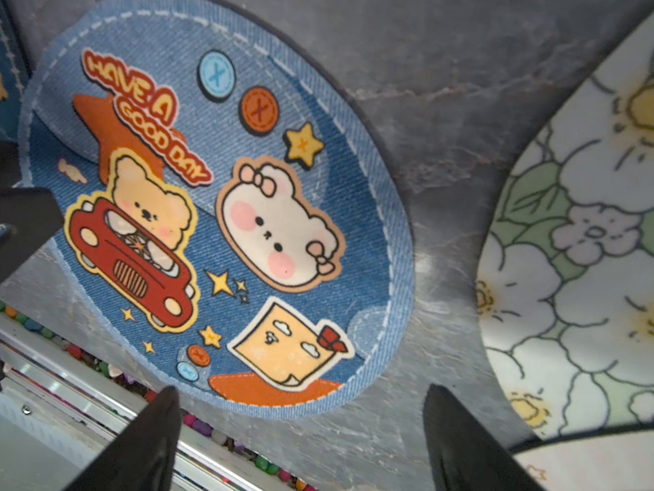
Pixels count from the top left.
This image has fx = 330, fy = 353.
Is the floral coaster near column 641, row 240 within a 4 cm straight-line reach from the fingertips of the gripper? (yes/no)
no
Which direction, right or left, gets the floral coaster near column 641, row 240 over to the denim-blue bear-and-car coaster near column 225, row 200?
left
